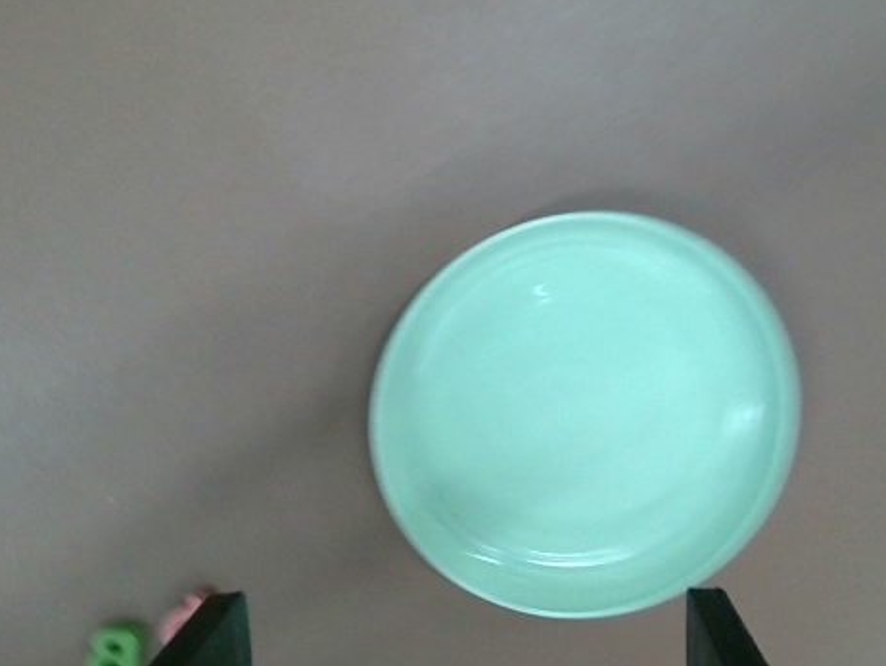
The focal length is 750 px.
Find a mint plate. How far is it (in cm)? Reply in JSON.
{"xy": [587, 413], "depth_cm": 36.7}
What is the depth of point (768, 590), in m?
0.399
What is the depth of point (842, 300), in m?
0.368
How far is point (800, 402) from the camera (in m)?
0.377
